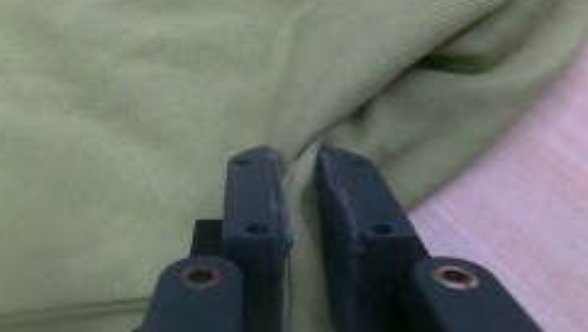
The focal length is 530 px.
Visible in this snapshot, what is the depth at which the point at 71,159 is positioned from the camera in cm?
10.1

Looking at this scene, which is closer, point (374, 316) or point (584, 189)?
point (374, 316)

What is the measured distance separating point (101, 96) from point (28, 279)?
43 mm

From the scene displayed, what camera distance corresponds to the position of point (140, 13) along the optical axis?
0.131 m

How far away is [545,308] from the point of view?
0.365 feet

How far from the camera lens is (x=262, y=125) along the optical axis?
108 millimetres

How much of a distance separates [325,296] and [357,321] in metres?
0.013

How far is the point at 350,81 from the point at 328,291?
1.59 inches

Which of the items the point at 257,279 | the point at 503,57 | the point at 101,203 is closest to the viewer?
the point at 257,279

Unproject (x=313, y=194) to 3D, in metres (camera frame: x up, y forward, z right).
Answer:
(-0.005, 0.095, 0.003)

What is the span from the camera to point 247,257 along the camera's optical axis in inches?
2.81

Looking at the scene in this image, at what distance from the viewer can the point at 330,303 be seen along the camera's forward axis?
8.4 cm

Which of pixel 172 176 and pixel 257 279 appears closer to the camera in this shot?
pixel 257 279

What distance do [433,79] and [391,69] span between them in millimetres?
15

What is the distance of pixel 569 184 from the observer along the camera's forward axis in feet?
0.413

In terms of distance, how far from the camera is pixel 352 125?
106 millimetres

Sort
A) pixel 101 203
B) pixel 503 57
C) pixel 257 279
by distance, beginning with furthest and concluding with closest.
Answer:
pixel 503 57 → pixel 101 203 → pixel 257 279

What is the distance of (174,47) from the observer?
123mm

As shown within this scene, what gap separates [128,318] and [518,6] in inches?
3.98

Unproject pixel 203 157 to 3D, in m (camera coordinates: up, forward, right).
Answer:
(0.002, 0.102, -0.018)

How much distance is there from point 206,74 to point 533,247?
8.0cm

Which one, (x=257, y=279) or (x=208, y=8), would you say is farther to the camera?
(x=208, y=8)

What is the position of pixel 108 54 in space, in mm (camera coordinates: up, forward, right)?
(26, 121, -44)
